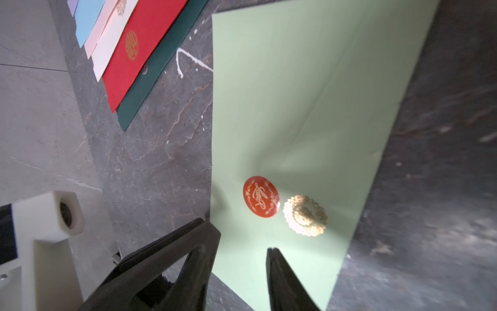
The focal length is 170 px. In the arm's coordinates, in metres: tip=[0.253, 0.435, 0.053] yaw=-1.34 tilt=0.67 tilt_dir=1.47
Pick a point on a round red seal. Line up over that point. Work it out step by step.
Round red seal: at (261, 196)
Where the gripper would land: (273, 219)
Error right in the image ≈ -0.011 m
Error up in the image ≈ 0.014 m
Image right, in the arm's axes = (cos(yaw), sin(yaw)) = (cos(-1.34), sin(-1.34)) = (0.229, -0.973)
Image up, in the arm's axes = (-sin(yaw), cos(yaw)) = (0.973, 0.229)
Move = error right · image right + error up · image up = -0.011 · (0.229, -0.973) + 0.014 · (0.973, 0.229) = (0.011, 0.014) m
New position = tip + move = (0.253, 0.435) + (0.011, 0.014) = (0.264, 0.449) m
Distance to move = √(0.011² + 0.014²) = 0.018 m
Lined up to begin with (within 0.02 m)? 0.018 < 0.02, so yes
